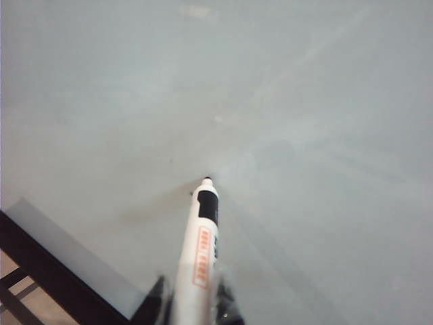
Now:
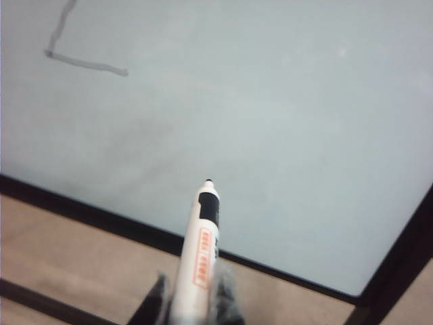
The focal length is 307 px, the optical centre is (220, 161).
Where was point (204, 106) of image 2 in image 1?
out of view
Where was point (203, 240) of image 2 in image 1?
moved
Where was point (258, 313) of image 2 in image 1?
out of view
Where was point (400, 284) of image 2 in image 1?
out of view
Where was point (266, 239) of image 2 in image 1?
out of view
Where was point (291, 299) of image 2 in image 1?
out of view
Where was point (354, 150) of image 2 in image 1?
out of view
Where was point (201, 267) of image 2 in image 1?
moved
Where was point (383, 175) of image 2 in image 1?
out of view
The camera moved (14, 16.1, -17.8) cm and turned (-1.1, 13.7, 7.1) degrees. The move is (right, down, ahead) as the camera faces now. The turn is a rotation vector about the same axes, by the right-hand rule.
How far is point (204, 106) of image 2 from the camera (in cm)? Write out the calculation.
In image 1: out of view, so can't triangulate
Estimated depth ≈ 35.4 cm
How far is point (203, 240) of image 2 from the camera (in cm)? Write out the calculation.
In image 1: it moved, so can't triangulate
Estimated depth ≈ 12.0 cm
